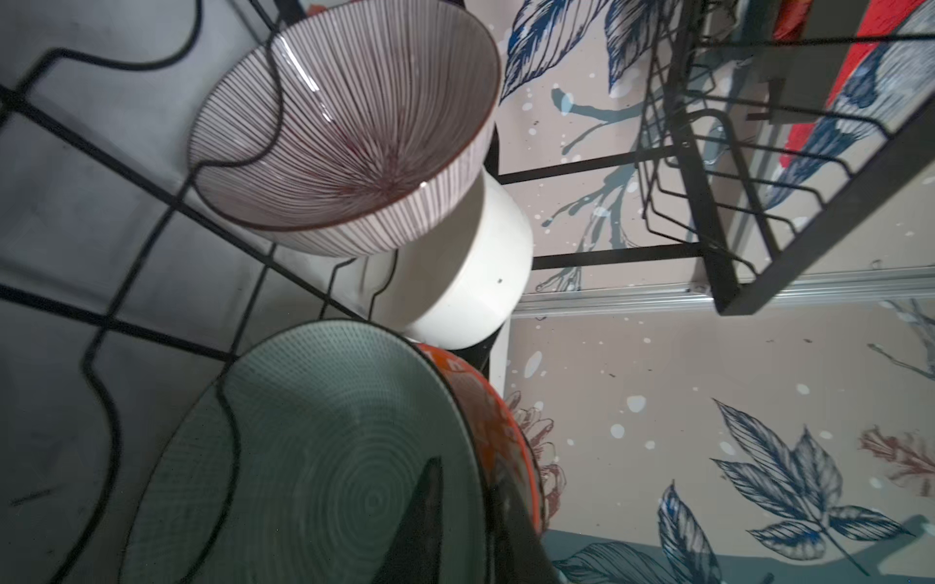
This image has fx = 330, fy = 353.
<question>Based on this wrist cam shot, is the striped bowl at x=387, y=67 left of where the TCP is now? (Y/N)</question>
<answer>Y</answer>
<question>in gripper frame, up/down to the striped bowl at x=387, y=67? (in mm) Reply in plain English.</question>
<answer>That's 104 millimetres up, gripper frame.</answer>
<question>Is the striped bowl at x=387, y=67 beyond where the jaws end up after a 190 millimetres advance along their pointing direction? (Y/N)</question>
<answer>N</answer>
